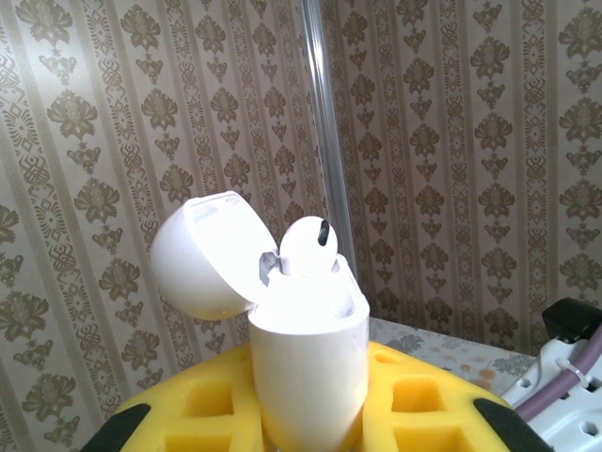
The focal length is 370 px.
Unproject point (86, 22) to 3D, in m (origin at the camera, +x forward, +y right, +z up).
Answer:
(0.567, -0.342, 0.320)

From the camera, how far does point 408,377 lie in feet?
0.236

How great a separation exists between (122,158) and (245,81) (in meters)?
0.317

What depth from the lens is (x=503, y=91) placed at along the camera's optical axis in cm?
67.2

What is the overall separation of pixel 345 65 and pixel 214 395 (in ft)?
3.025

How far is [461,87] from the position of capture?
0.718 meters

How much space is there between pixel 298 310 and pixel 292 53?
921 millimetres

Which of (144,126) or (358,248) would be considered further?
(358,248)

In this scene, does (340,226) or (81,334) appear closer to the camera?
(81,334)

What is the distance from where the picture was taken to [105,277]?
605 mm

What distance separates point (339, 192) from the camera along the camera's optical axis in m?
0.977

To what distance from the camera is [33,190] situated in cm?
53.0

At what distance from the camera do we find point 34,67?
1.722 ft

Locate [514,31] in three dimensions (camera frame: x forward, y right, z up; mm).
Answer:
(635, 370, 342)

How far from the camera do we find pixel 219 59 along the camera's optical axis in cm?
74.1

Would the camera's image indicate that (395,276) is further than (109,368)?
Yes

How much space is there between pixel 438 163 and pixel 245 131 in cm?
42.3
